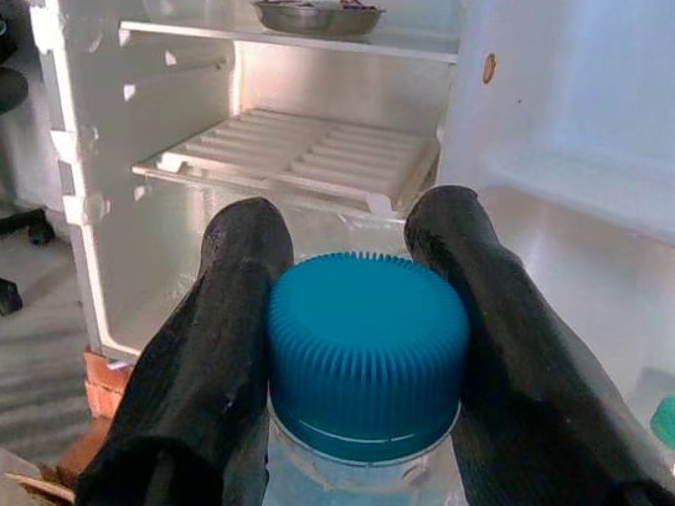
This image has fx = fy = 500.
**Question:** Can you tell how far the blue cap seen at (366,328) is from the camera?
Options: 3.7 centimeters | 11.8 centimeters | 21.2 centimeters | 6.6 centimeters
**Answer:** 6.6 centimeters

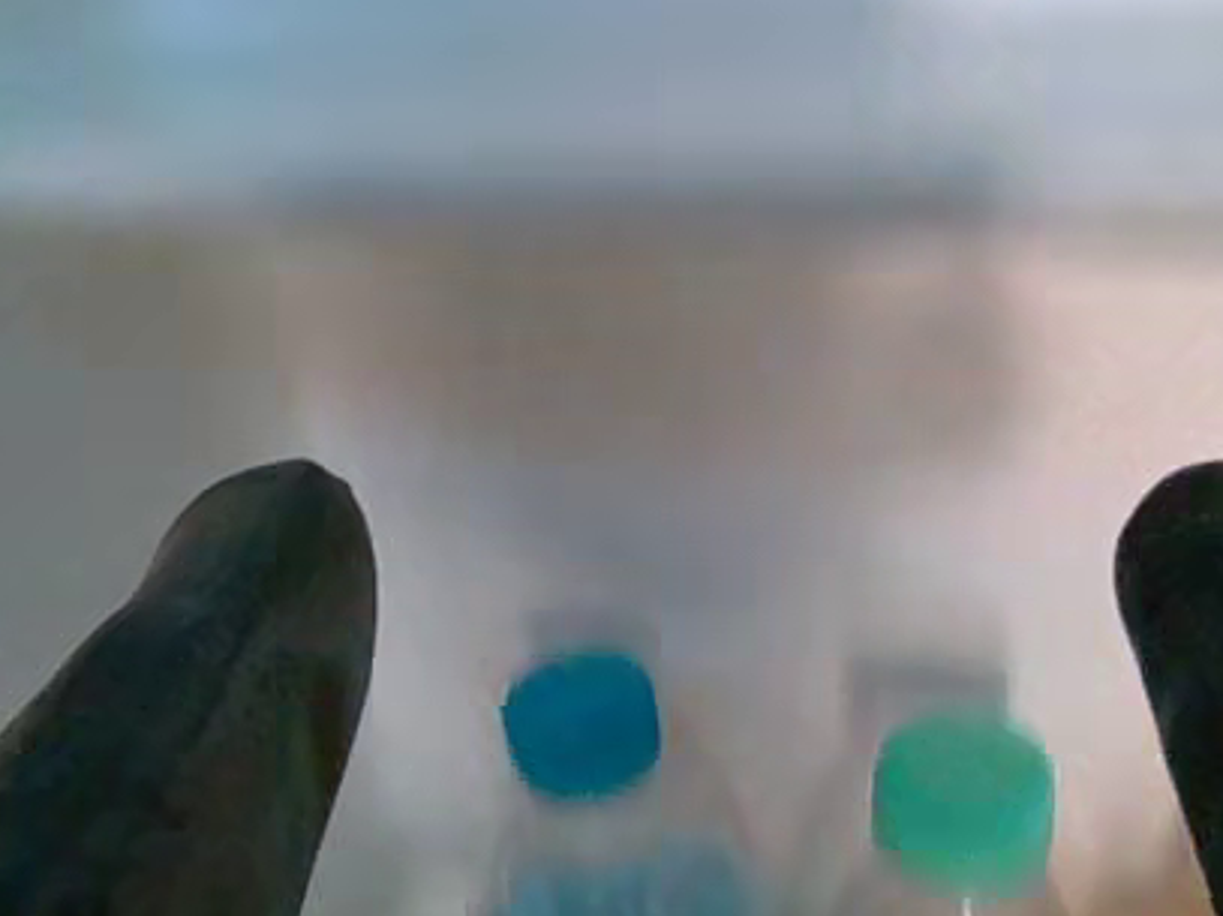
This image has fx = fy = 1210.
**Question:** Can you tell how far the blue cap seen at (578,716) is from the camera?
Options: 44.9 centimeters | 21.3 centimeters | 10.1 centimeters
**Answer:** 21.3 centimeters

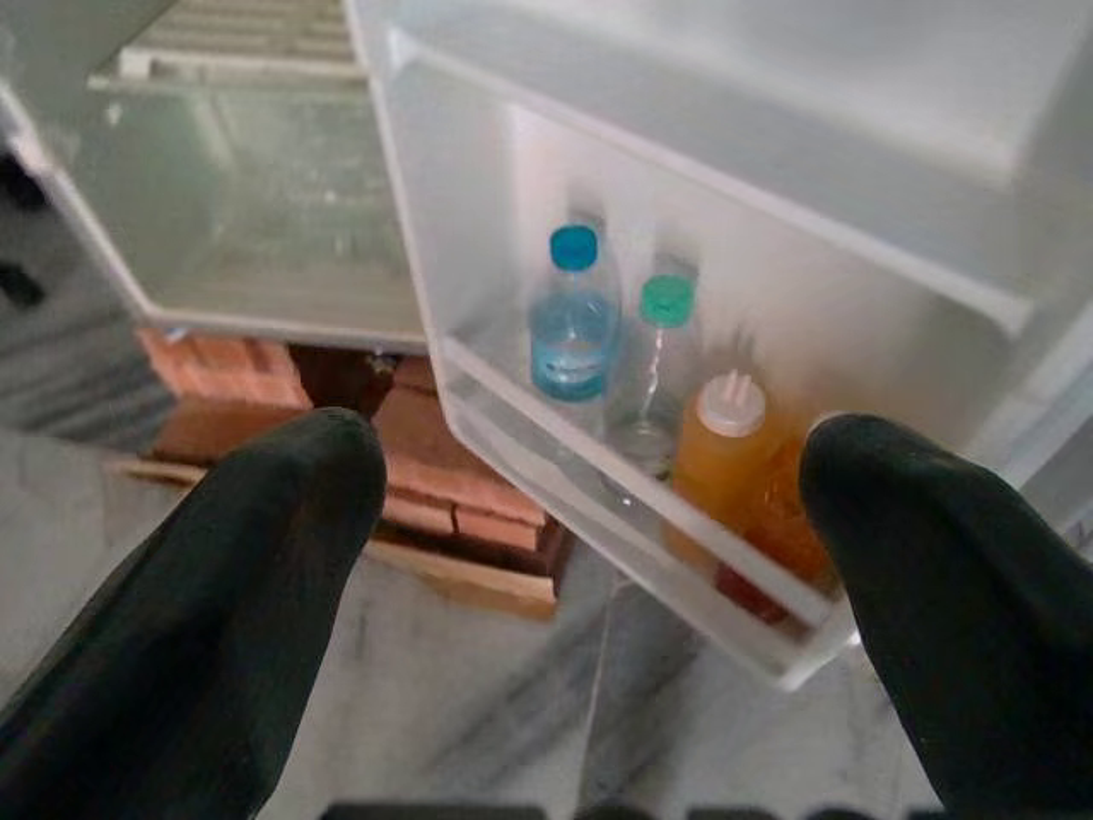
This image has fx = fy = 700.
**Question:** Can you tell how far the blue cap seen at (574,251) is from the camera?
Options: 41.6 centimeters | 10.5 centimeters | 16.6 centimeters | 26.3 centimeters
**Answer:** 41.6 centimeters

